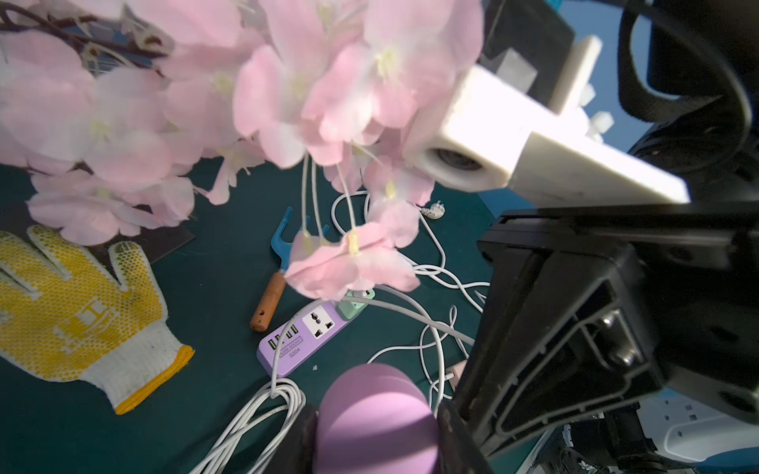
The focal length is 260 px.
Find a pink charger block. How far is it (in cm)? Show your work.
Position in the image: (378, 425)
Edges: (318, 418), (434, 418)
Size in pixels = 434 - 318 = 116 px
Actual size ≈ 3.4 cm
Distance = focal length · actual size / size in pixels = 260 · 3.4 / 116 = 7.6 cm
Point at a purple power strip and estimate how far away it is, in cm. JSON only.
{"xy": [322, 323], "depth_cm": 35.1}
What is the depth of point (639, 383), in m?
0.102
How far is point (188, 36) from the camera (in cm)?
7.1
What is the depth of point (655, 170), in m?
0.080
